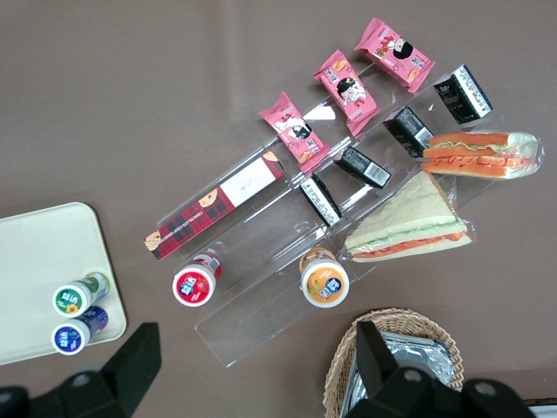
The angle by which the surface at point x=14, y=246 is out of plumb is 89°.
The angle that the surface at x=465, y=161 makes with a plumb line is 23°.
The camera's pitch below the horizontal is 84°.
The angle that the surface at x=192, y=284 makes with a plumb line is 89°.
